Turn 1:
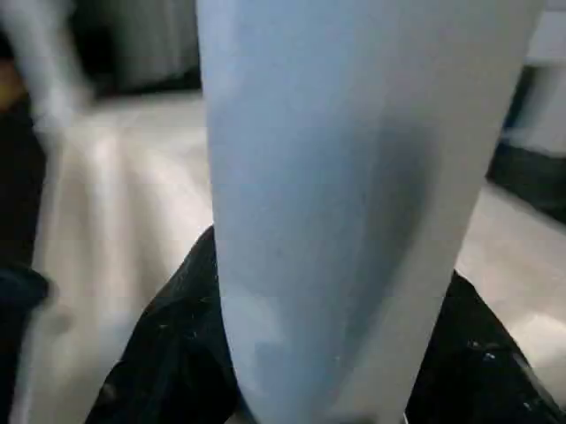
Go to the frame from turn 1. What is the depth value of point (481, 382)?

About 62 mm.

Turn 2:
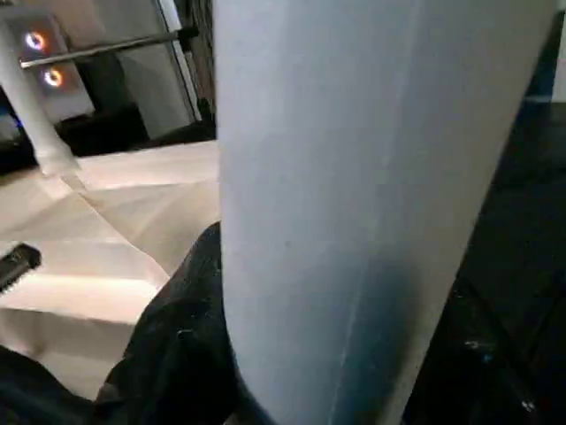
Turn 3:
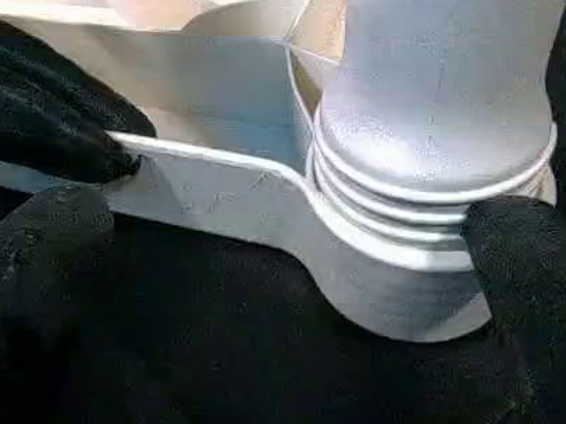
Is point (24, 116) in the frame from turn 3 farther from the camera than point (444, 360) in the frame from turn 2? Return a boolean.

True

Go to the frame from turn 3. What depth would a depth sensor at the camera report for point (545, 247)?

About 77 mm.

